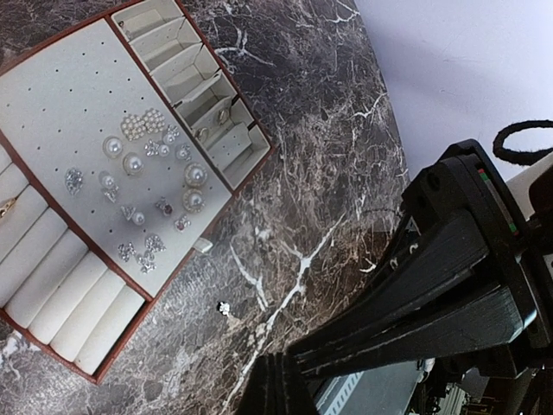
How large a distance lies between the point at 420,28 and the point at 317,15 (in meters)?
0.295

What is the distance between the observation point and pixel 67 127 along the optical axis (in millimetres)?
124

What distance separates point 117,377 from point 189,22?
0.247m

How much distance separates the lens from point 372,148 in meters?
0.448

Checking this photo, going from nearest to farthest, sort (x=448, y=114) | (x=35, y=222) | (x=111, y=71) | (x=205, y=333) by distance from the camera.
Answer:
1. (x=35, y=222)
2. (x=111, y=71)
3. (x=205, y=333)
4. (x=448, y=114)

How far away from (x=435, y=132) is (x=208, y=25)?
0.555 metres

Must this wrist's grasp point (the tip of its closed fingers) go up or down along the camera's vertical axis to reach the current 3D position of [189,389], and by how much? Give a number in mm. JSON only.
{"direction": "down", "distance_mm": 82}

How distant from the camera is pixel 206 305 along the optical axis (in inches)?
8.23

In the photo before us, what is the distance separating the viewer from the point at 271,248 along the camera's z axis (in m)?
0.264

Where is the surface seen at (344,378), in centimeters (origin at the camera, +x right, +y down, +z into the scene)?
(10.2, 23.1, 35.1)

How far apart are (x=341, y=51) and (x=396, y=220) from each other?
12.07 inches

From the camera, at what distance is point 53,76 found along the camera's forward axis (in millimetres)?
116

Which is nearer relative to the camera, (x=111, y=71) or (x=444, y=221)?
(x=444, y=221)

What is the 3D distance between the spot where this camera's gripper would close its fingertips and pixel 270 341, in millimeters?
178

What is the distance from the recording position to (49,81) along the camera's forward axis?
0.115 meters

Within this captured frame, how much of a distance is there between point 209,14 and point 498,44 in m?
0.564

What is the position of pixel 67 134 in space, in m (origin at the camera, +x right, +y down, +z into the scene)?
(-0.103, -0.038, 0.124)

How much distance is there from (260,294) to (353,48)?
0.420 meters

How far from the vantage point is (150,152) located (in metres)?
0.159

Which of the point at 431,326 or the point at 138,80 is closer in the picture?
the point at 431,326

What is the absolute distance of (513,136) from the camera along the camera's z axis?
0.472 metres

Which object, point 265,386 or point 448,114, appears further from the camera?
point 448,114

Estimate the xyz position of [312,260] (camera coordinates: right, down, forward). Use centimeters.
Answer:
(4.5, 5.5, 30.9)

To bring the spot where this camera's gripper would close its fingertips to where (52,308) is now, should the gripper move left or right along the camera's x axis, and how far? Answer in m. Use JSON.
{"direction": "left", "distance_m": 0.111}

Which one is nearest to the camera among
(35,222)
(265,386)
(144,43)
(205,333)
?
(265,386)

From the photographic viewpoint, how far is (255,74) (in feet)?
0.857

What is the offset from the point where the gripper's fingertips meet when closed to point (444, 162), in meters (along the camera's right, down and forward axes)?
(0.063, -0.071, 0.004)
